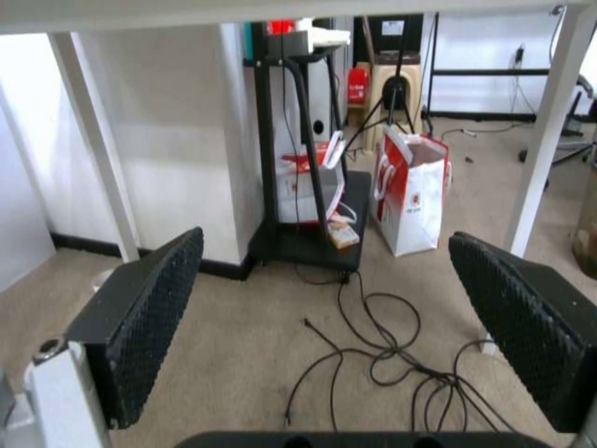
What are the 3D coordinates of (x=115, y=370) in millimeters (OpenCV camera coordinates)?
(-40, 24, 65)

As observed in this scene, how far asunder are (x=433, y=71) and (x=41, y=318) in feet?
8.62

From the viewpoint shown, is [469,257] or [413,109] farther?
[413,109]

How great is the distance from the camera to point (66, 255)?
1.32m

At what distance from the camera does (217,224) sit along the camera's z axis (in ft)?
3.56

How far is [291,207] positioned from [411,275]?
49.2 cm

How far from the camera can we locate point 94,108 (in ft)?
3.16

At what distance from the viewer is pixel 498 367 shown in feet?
2.65

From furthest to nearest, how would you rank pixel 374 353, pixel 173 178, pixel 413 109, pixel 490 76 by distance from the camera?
1. pixel 490 76
2. pixel 413 109
3. pixel 173 178
4. pixel 374 353

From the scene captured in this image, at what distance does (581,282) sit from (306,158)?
1.05 metres

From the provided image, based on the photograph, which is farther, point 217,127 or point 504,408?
point 217,127

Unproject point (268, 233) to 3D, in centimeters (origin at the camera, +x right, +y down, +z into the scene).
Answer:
(-11.4, 2.7, 118.5)

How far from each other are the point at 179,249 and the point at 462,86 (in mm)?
2927

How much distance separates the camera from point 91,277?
1.20 meters

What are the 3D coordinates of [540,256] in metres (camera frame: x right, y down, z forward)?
(0.952, 0.095, 1.173)

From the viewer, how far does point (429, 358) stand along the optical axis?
2.770 feet

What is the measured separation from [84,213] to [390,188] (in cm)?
126.6

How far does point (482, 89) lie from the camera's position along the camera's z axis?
2.48 metres

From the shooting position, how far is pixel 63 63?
2.851 ft

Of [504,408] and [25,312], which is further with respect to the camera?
[25,312]

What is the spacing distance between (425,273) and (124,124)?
1.15 metres

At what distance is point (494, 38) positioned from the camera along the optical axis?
2366 millimetres

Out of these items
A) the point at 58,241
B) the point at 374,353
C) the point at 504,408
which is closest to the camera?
the point at 504,408
